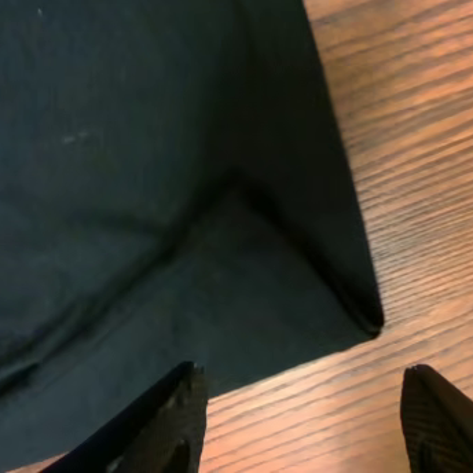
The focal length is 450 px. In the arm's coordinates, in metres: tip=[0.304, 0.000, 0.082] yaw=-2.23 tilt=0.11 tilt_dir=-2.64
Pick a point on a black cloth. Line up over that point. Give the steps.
Black cloth: pixel (116, 233)
Going straight down, the gripper lands at: (280, 207)
Gap right in the picture ≈ -0.064 m
Gap up in the picture ≈ -0.008 m
Picture right, in the arm's axes = (cos(yaw), sin(yaw)) = (cos(-2.23), sin(-2.23)) = (-0.612, -0.790)
Picture up, in the arm's axes = (-sin(yaw), cos(yaw)) = (0.790, -0.612)
Move = gap right × picture right + gap up × picture up = -0.064 × (-0.612, -0.790) + (-0.008) × (0.790, -0.612) = (0.033, 0.055) m
Goal = tip + move = (0.304, 0.000) + (0.033, 0.055) = (0.337, 0.055) m
Distance to move = √(0.033² + 0.055²) = 0.064 m
Lined up before the move (within 0.02 m)? 0.064 ≥ 0.02, so no
